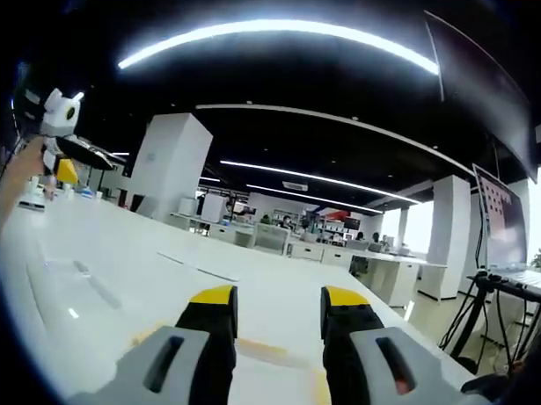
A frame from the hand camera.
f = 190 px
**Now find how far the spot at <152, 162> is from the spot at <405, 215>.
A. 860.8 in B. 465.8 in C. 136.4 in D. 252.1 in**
D

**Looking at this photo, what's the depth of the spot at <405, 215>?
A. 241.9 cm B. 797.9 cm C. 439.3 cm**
C

